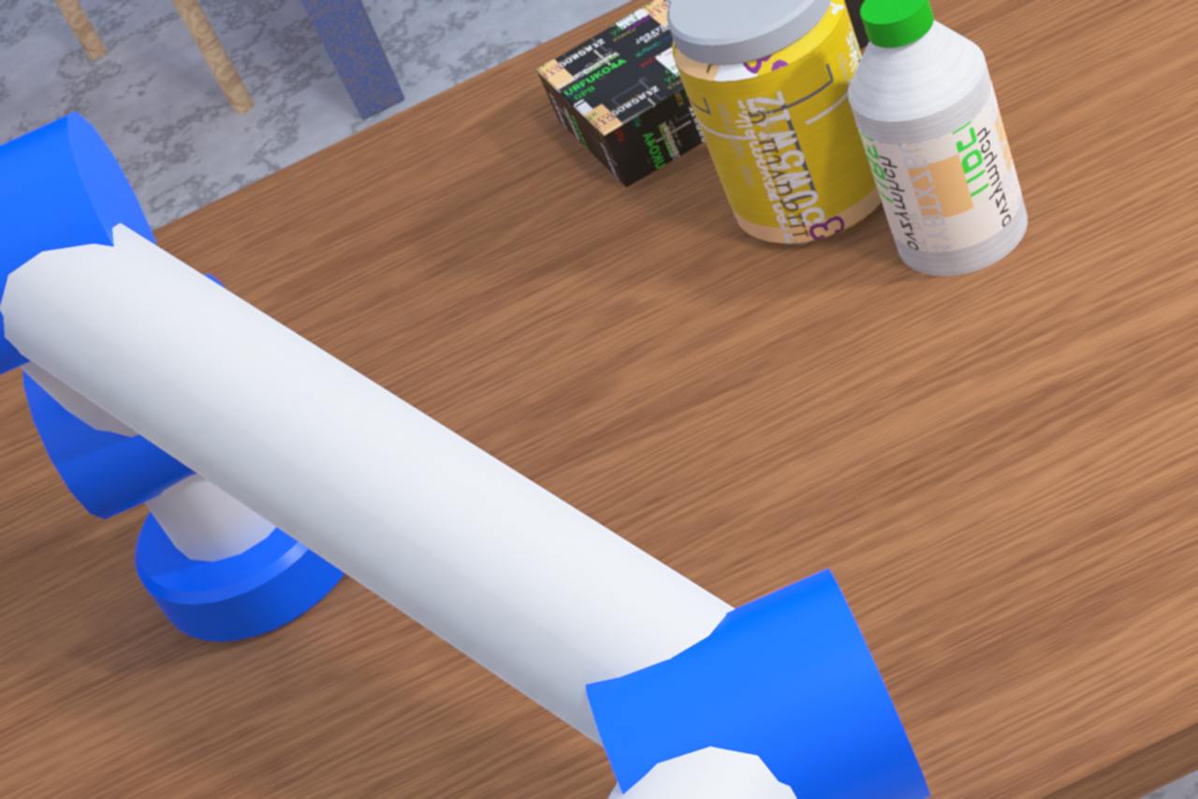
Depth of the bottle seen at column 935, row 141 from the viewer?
36.4 inches.
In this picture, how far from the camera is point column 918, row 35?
35.8 inches.
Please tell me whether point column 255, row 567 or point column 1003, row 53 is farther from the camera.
Point column 1003, row 53.
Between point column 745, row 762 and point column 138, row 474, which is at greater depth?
Point column 138, row 474.
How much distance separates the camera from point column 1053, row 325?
36.6 inches.
